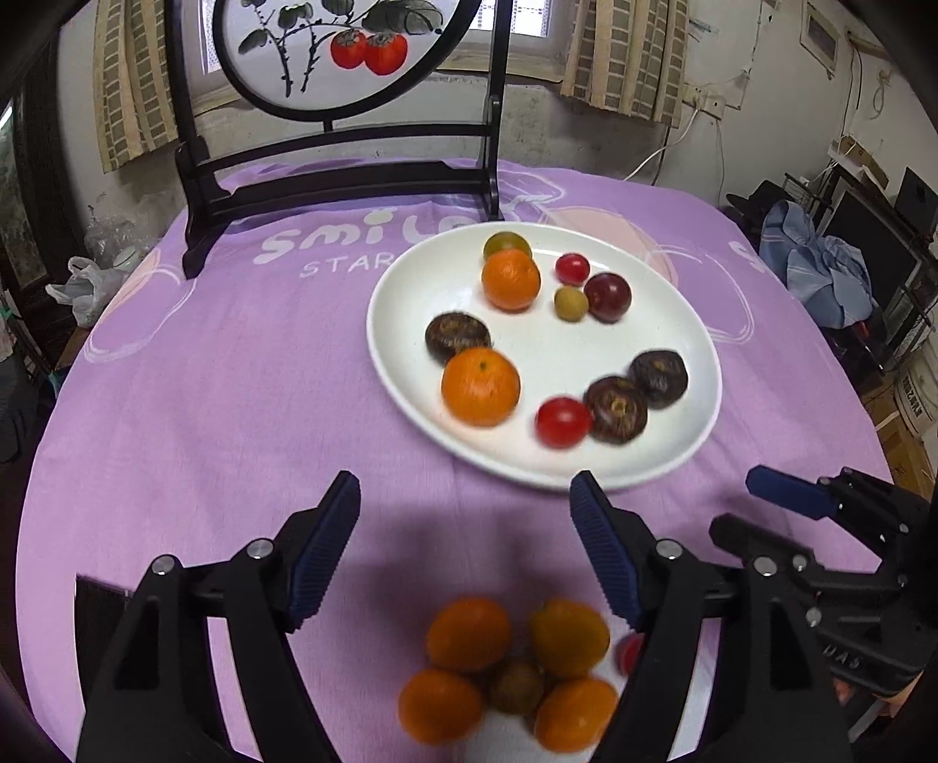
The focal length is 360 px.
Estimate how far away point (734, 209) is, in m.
0.895
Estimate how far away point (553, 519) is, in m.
0.182
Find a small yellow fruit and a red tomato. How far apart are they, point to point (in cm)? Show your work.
Small yellow fruit: at (571, 303), depth ≈ 25.7 cm
Red tomato: at (563, 422), depth ≈ 18.5 cm
Gap in the image plane ≈ 8.6 cm
Depth gap = 25.7 - 18.5 = 7.2 cm
Distance = √(gap in the image plane² + depth gap²) = √(8.6² + 7.2²) = 11.2 cm
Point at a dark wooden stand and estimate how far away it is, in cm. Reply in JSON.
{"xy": [340, 169], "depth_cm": 32.5}
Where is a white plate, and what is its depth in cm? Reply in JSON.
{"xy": [410, 282], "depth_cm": 26.2}
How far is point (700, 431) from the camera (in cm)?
18.1
